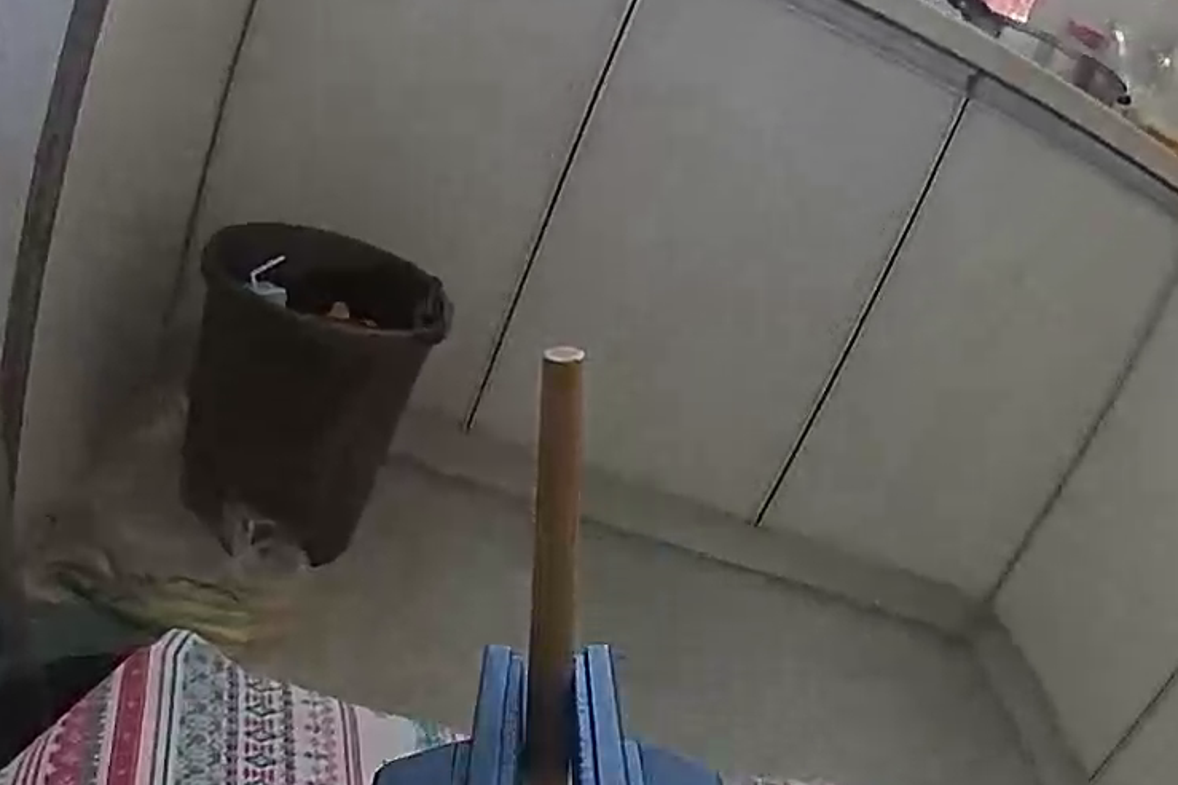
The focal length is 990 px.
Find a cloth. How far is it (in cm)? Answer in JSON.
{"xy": [195, 773], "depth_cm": 43.5}
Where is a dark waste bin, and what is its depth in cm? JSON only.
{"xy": [300, 383], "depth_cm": 87.9}
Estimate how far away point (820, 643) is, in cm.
125.2
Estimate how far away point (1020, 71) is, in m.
0.997
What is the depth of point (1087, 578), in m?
1.144
